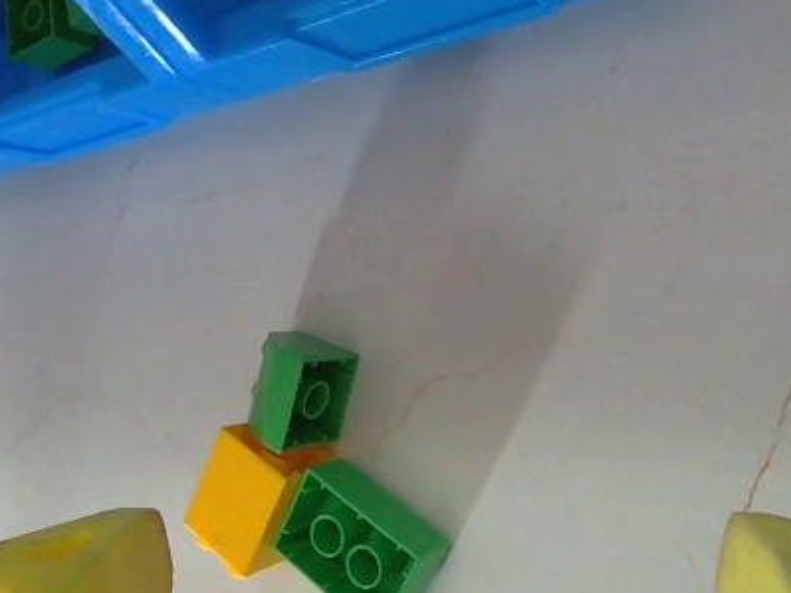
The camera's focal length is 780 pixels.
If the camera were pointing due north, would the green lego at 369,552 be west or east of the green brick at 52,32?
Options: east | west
east

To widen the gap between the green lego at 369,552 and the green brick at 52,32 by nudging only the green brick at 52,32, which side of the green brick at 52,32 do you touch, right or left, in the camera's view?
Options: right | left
right

